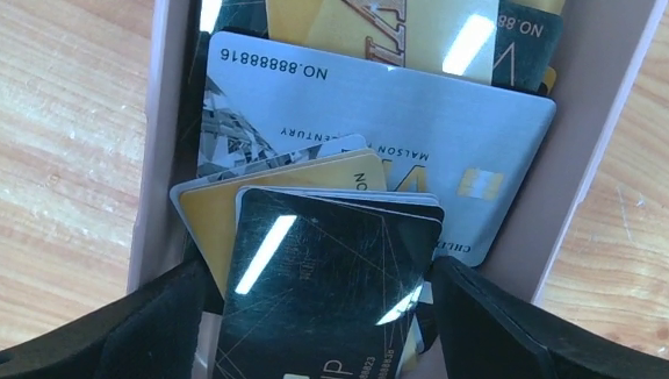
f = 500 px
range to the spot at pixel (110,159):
5.9 in
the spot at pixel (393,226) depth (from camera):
5.1 in
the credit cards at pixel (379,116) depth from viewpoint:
4.9 in
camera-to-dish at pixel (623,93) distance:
4.3 in
